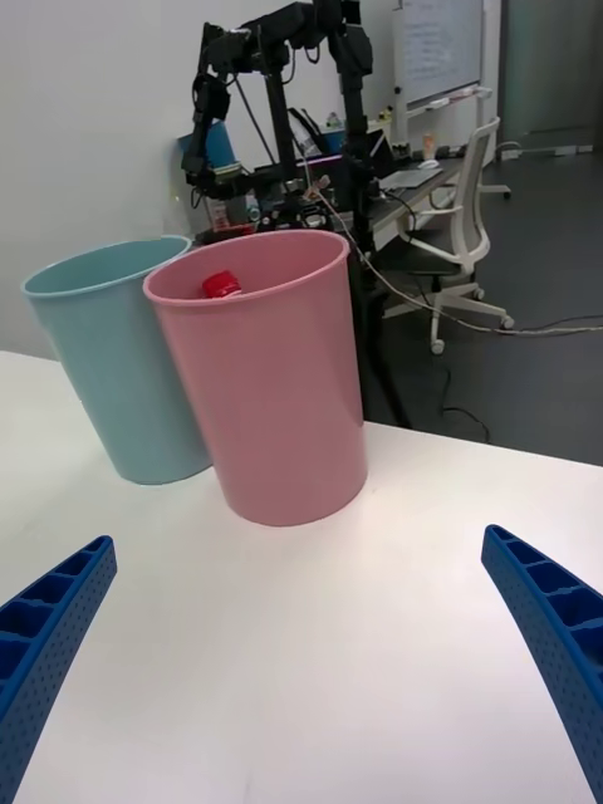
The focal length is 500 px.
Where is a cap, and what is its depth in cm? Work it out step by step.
Location: (222, 283)
Endpoints: (202, 290), (236, 281)
Size in the image = √((236 - 202)² + (290 - 281)²) = 35 px
Real size ≈ 3.3 cm
Depth = focal length · real size / size in the image = 500 · 3.3 / 35 = 47.1 cm
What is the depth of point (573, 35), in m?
5.11
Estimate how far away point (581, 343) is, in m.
2.19
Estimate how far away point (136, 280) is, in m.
0.41
